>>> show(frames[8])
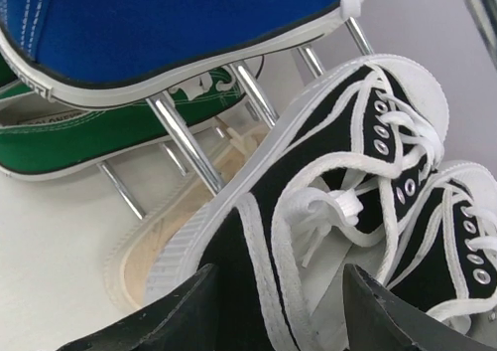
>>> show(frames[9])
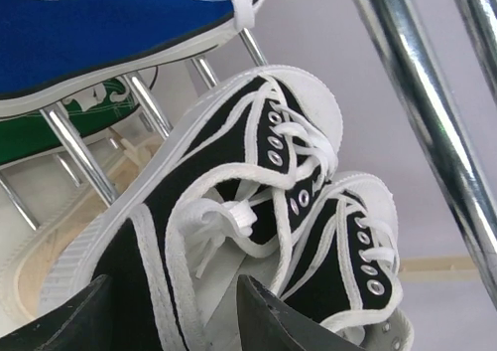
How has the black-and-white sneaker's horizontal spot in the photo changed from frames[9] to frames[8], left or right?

right

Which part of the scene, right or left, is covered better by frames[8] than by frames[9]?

left

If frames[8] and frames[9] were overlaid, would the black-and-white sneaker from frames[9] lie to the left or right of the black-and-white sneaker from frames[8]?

left

